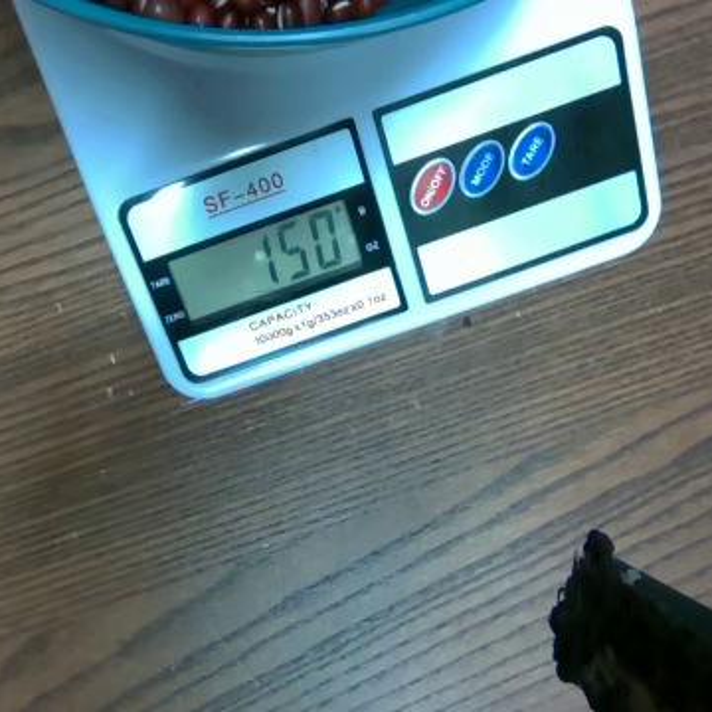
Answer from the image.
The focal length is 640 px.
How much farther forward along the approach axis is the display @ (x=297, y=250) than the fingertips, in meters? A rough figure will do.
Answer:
0.11 m
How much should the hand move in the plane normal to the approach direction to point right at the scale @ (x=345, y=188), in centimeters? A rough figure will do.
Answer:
Right by 2 cm, up by 4 cm
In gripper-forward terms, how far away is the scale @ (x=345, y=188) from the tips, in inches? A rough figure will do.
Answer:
4 in
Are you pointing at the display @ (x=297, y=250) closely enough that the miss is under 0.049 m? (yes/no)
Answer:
Yes
